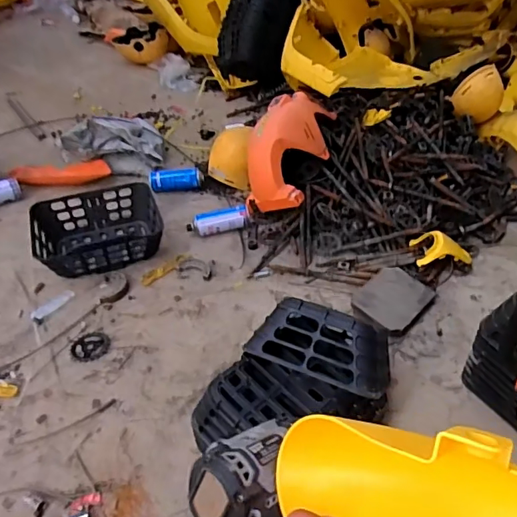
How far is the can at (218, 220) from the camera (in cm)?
149.5
